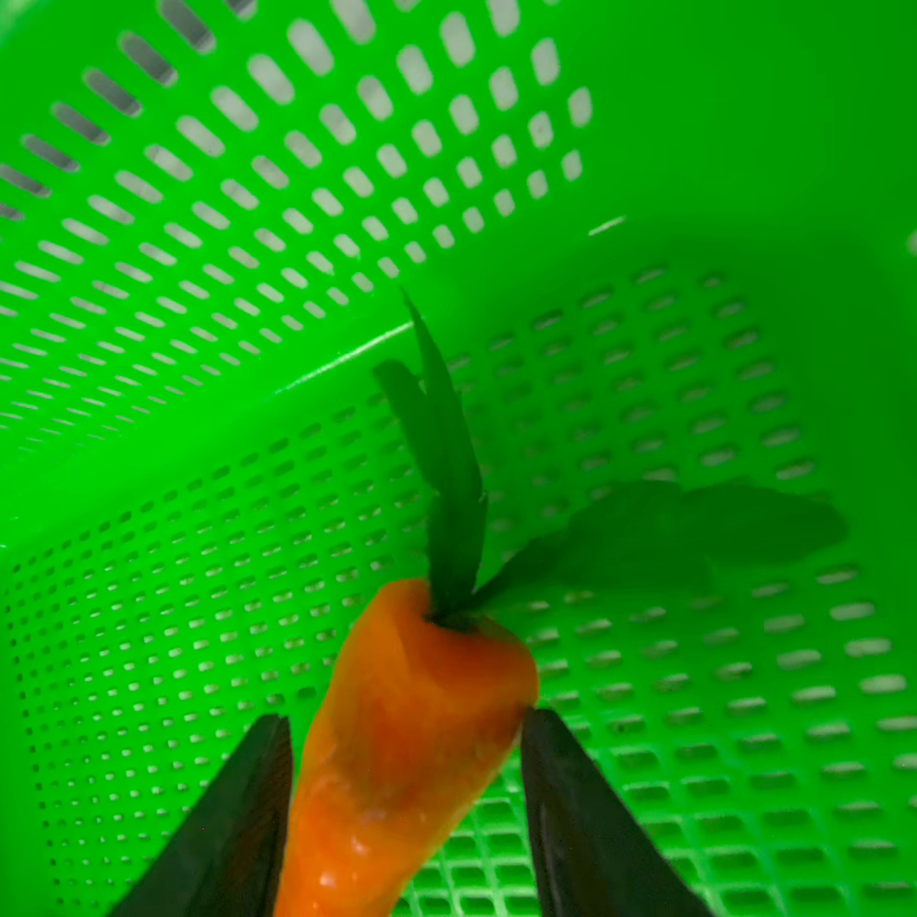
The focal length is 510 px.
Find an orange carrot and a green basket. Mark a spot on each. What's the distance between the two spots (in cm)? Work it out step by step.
Orange carrot: at (432, 692), depth ≈ 9.6 cm
Green basket: at (758, 243), depth ≈ 10.5 cm
Gap across the image ≈ 10.5 cm
Depth gap = 10.5 − 9.6 = 0.9 cm
Straight-line distance = √(gap across the image² + depth gap²) = √(10.5² + 0.9²) = 10.5 cm
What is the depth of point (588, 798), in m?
0.071
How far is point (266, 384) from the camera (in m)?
0.156
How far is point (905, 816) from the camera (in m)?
0.097
